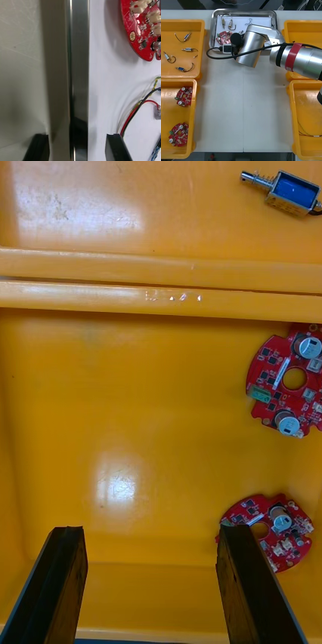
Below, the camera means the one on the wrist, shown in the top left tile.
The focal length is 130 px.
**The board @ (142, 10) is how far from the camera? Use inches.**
3.6 in from the camera.

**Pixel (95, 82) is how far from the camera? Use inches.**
4.3 in from the camera.

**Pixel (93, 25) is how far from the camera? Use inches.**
3.7 in from the camera.

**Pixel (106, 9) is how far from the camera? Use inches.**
3.7 in from the camera.

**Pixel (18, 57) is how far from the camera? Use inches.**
3.0 in from the camera.

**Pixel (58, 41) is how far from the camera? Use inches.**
3.3 in from the camera.

